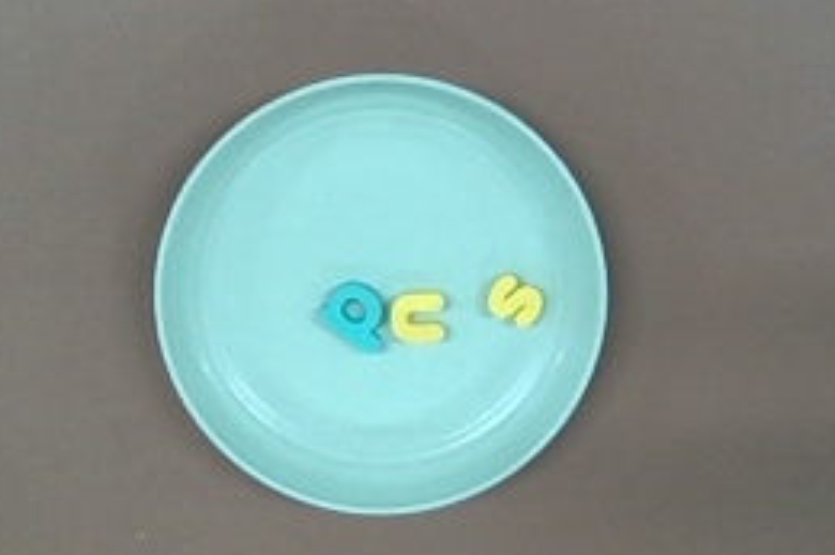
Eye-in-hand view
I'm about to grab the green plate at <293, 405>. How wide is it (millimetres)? 199 mm
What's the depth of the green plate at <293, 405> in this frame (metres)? 0.573 m
